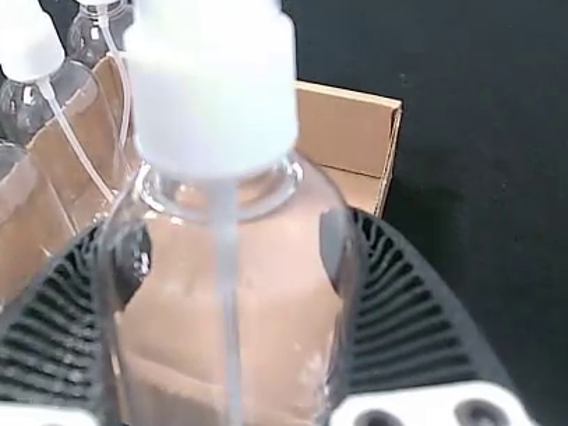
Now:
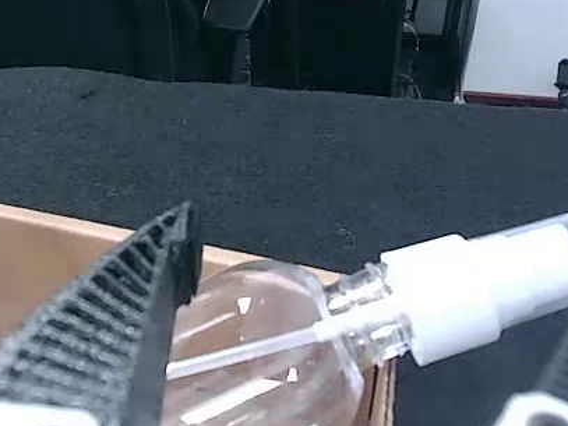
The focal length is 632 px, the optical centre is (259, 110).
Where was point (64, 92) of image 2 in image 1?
out of view
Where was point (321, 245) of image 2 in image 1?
[387, 66]
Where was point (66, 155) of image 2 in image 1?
hidden
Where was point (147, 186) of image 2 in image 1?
hidden
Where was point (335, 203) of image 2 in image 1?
[397, 40]
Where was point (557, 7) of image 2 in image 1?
out of view
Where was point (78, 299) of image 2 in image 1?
on the gripper
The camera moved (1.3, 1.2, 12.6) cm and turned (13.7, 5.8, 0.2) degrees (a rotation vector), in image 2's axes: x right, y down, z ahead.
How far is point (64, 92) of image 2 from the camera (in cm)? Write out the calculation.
Same point in image 1: out of view, so can't triangulate
Depth ≈ 30.0 cm
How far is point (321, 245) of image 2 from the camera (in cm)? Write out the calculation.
Same point in image 1: (387, 66)
Lens distortion: small
Corrected for the turn = (387, 66) rotated by (-13.7, -5.8, -0.2) degrees = (322, 218)
Parallax in y = 218 − 245 = -27 px
Pixels from centre = 218 − 110 = 108 px
Depth = (focal length × move down − pixels from centre × move ahead) / parallax = (632 × 1.2 − 108 × 12.6) / (-27) = (758.4 − 1360.8) / (-27) = -602.4 / (-27) = 22.3 cm
